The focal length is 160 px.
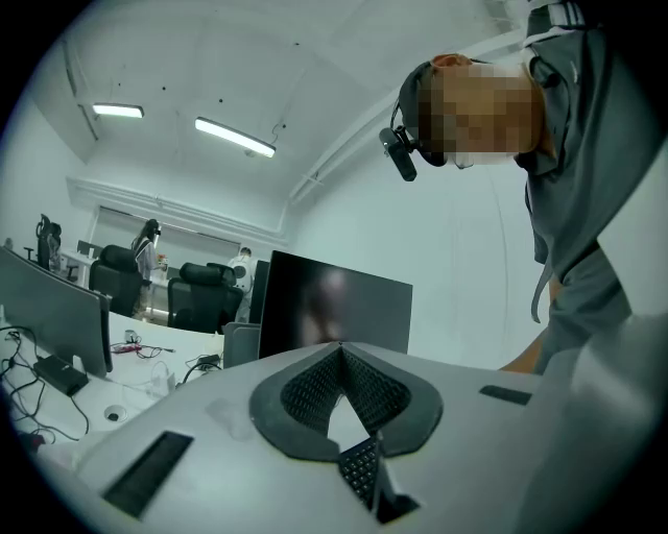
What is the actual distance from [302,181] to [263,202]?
0.86 meters

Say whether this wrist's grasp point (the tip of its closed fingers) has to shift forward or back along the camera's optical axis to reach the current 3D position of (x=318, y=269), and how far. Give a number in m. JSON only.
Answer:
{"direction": "forward", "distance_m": 0.293}

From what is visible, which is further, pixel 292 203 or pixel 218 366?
pixel 292 203

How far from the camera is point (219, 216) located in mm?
2167

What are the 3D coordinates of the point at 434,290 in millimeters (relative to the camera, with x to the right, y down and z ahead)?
(657, 162, 943)

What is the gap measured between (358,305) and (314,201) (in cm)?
247.4

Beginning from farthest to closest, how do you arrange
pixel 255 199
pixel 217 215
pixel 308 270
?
pixel 255 199, pixel 217 215, pixel 308 270

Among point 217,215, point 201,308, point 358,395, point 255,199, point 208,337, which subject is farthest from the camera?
point 255,199

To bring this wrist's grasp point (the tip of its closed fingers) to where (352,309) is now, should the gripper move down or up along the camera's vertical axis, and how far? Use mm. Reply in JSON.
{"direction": "down", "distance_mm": 75}

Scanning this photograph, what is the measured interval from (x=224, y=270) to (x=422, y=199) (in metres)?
1.80

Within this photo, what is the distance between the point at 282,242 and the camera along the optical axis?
294.8cm

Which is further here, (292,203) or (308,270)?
(292,203)

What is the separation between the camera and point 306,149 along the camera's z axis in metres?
2.11

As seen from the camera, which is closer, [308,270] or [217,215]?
[308,270]

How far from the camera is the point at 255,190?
8.300ft

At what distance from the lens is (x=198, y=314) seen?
1.04 meters

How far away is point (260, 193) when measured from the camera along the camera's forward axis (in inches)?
102.05

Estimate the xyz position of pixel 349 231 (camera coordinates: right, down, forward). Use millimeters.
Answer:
(148, -399, 1744)

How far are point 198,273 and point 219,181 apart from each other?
2019mm

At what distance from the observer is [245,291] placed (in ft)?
5.08

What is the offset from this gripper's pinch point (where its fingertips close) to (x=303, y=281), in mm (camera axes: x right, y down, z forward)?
(-87, -17, 263)

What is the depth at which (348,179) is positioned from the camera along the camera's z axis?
1.94 m

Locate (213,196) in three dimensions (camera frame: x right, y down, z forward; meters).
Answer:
(-2.027, -1.156, 2.094)

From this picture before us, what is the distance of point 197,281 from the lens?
1.05m

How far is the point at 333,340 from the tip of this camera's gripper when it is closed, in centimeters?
33.4

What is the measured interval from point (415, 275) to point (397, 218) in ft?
1.73

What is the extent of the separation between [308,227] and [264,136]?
160.3 cm
